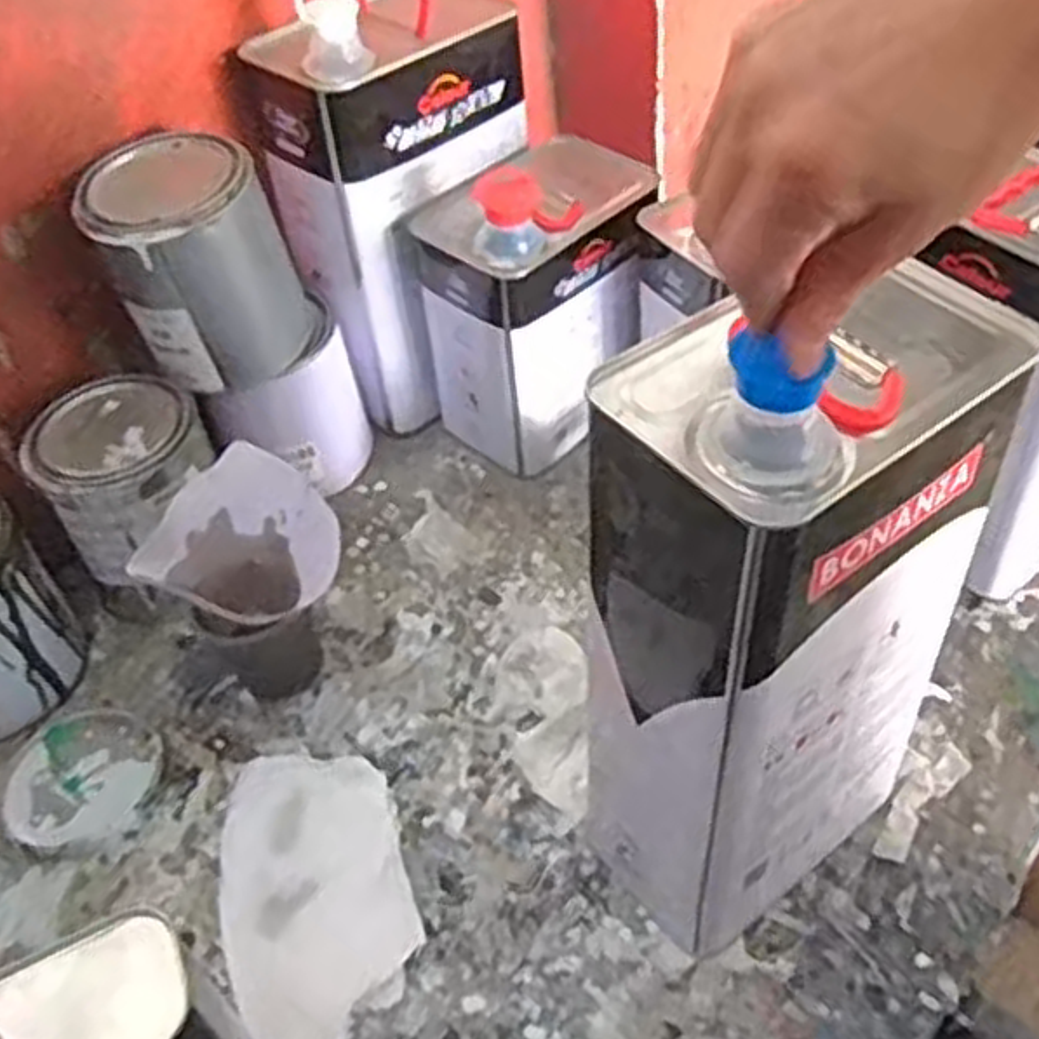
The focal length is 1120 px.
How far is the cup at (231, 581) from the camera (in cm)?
70.6
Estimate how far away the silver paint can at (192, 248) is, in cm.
73.1
